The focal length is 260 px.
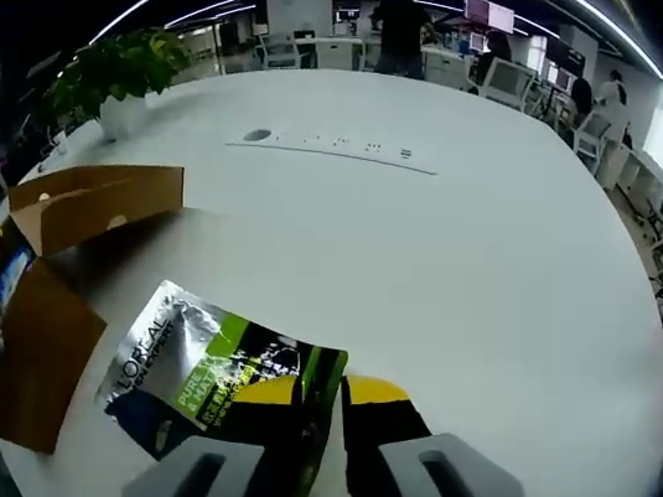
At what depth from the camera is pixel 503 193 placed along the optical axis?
266 millimetres

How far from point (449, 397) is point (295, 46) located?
3.362 m

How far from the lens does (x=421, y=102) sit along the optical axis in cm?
48.7

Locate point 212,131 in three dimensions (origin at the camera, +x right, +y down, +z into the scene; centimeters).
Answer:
(-20.2, -20.4, 38.5)

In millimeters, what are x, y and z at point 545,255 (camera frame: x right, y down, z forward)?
(220, 4, 201)

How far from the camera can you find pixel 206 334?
155mm

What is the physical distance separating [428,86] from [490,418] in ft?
2.600

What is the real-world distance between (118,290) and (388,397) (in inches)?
9.28

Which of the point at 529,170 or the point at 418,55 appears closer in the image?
the point at 529,170

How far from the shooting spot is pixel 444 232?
22.0cm

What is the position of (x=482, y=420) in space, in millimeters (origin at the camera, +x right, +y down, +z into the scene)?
(95, 104, 115)

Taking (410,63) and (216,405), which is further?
(410,63)

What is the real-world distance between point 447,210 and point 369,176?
0.090 meters

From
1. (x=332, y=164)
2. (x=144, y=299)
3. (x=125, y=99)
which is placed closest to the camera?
(x=144, y=299)

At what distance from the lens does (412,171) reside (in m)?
0.284

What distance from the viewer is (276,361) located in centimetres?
14.3

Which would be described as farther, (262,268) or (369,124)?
(369,124)

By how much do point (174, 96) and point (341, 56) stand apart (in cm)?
229.2

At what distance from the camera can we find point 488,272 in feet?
0.623

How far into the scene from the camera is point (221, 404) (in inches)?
4.82

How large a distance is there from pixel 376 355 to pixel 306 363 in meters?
0.043

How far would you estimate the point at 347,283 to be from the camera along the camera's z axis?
18.5 cm

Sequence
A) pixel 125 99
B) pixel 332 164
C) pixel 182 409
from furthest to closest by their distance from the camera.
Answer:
pixel 125 99, pixel 332 164, pixel 182 409
